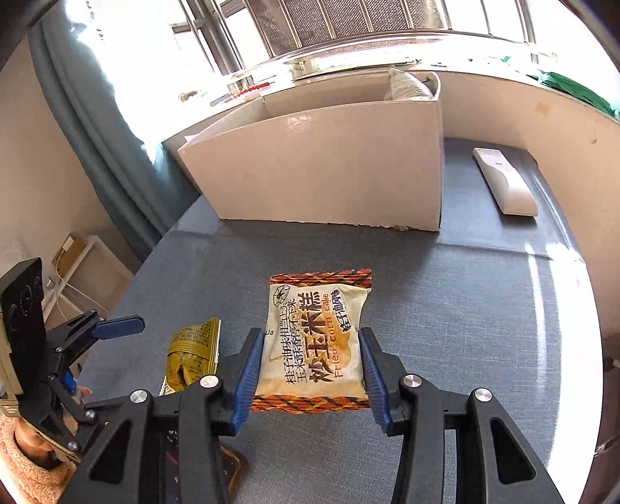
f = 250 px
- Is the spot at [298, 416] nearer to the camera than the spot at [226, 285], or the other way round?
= spot at [298, 416]
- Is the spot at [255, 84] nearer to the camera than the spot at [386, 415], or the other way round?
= spot at [386, 415]
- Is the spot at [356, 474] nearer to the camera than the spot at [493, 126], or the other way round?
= spot at [356, 474]
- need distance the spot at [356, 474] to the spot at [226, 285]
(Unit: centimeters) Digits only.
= 20
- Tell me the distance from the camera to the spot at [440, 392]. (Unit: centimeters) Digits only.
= 6
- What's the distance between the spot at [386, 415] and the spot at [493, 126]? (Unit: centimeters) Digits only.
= 44
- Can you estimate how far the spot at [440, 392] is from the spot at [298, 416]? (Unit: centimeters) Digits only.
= 11
